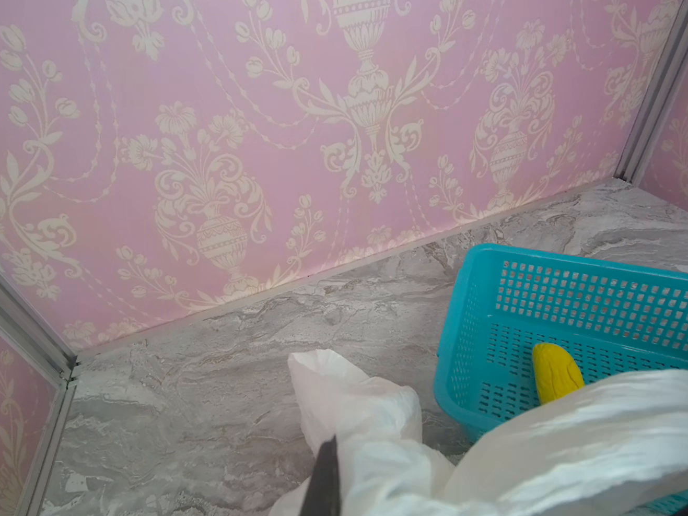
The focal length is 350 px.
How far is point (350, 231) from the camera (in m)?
0.684
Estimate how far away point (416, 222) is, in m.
0.726
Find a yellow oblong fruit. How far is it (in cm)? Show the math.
Position in the image: (555, 368)
Opposite edges: (535, 376), (575, 362)
Apparent span = √((575 − 535)² + (376 − 362)²) = 42 px
True span ≈ 5.1 cm
Distance = focal length × true span ÷ apparent span = 350 × 5.1 ÷ 42 = 42.5 cm
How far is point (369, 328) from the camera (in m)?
0.575
